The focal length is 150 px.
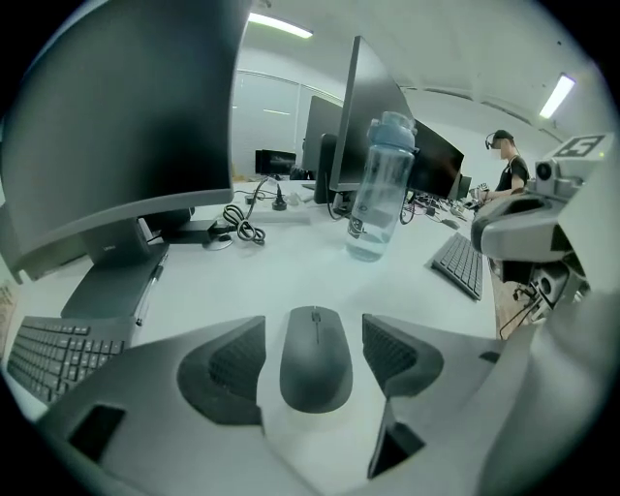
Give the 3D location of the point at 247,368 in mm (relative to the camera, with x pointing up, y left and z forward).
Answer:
(-67, 36, 62)

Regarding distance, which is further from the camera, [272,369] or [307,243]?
[307,243]

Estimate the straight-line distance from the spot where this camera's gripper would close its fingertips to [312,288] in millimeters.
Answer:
99

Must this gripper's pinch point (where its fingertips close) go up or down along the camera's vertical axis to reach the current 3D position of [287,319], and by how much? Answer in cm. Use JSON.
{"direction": "down", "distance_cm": 3.3}

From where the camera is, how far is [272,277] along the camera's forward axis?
218 mm

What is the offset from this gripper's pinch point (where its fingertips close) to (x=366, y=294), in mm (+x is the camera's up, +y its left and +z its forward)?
(-20, -72, 96)

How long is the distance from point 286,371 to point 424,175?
103.6 centimetres

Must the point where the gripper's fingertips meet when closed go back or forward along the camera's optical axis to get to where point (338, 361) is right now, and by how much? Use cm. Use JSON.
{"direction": "back", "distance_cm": 2.1}

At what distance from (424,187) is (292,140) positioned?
8.246 ft

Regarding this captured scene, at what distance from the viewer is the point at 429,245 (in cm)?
38.0

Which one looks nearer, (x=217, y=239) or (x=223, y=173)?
(x=223, y=173)

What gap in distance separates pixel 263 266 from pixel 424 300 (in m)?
0.28

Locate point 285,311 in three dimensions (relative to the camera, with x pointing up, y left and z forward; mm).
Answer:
(-81, 34, 170)

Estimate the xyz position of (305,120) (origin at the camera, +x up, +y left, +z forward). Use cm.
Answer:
(238.5, 13.9, 226.5)

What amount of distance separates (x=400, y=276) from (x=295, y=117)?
3106 millimetres

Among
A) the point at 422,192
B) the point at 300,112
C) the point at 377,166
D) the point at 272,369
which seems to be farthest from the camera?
the point at 300,112

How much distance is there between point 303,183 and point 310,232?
2.461 feet

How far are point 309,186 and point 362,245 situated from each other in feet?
2.37

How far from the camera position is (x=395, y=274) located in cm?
25.3

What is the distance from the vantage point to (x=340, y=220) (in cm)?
45.1

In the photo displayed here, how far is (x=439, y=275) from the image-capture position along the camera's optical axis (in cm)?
25.8

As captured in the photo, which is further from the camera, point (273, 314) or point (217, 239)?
point (217, 239)

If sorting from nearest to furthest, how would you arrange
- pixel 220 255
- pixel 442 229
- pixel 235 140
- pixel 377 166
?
pixel 377 166
pixel 220 255
pixel 442 229
pixel 235 140

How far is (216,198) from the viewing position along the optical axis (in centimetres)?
13.4

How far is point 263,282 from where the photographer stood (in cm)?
20.7

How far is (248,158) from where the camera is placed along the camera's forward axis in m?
2.11

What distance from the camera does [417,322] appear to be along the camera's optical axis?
16.6 centimetres
